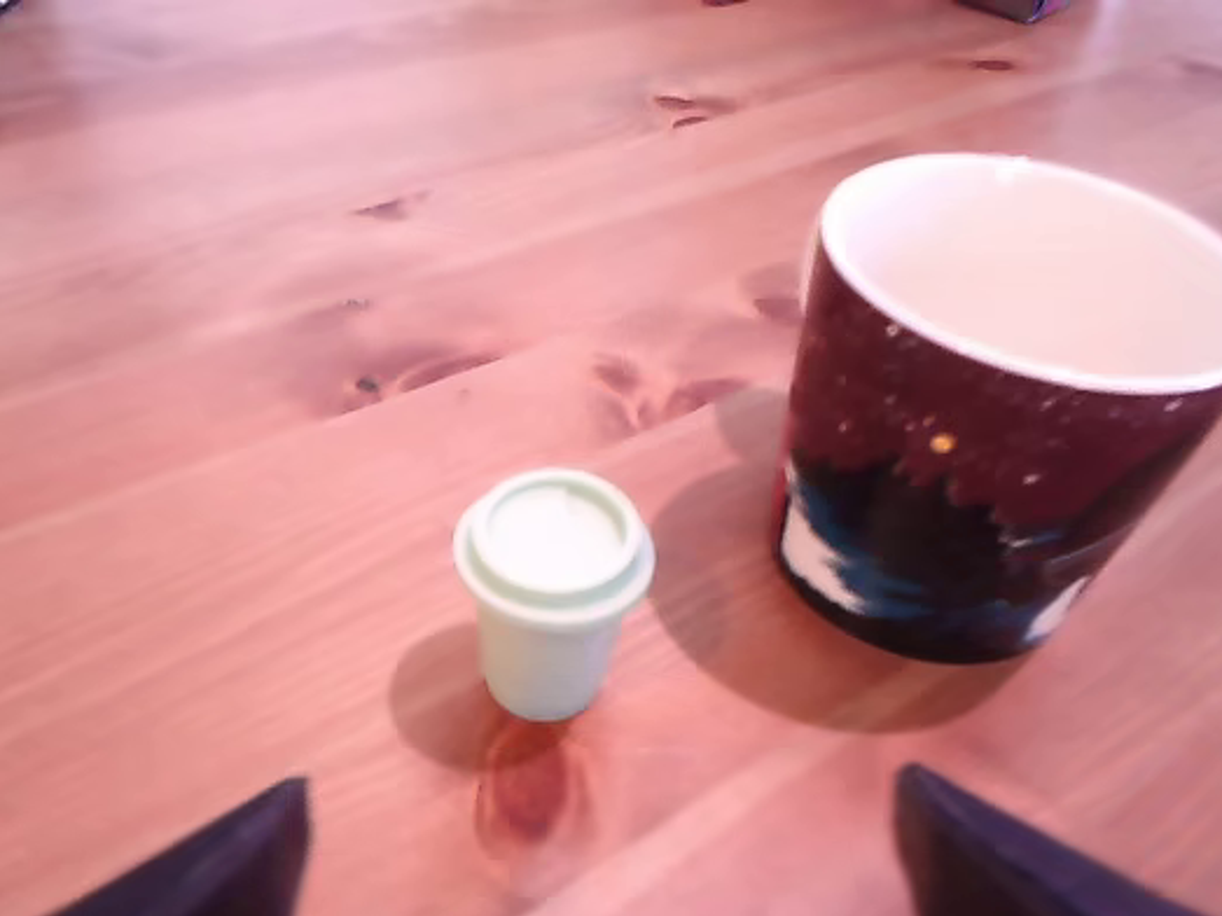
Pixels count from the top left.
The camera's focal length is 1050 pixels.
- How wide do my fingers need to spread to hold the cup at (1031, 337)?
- 77 mm
